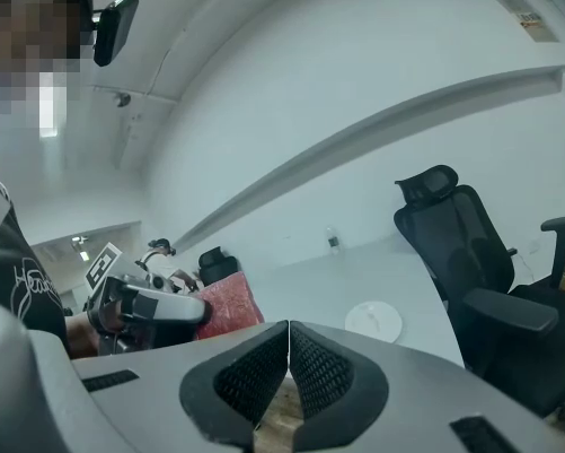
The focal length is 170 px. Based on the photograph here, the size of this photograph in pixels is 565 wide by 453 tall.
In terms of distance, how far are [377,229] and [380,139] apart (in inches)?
22.74

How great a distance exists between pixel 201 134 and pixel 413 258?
76.08 inches

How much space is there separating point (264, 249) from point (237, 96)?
52.93 inches

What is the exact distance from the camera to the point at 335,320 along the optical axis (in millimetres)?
407

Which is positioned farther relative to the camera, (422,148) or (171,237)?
(171,237)

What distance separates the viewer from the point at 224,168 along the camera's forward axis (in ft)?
4.665

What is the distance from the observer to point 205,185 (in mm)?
1592

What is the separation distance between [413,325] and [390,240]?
2.517 ft

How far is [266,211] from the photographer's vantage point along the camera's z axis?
144.8 cm

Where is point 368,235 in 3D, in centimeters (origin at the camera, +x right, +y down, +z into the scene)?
(56.9, 5.4, 105.5)

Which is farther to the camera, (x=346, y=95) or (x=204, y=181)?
(x=204, y=181)

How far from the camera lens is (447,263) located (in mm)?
505

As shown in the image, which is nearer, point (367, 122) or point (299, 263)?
point (367, 122)

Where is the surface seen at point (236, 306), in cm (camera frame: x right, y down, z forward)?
(-4.3, 7.2, 14.3)

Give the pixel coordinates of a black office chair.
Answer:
[471, 260]

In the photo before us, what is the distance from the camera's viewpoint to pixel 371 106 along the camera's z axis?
2.615ft

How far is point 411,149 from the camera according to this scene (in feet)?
2.759

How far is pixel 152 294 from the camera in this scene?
0.445 ft
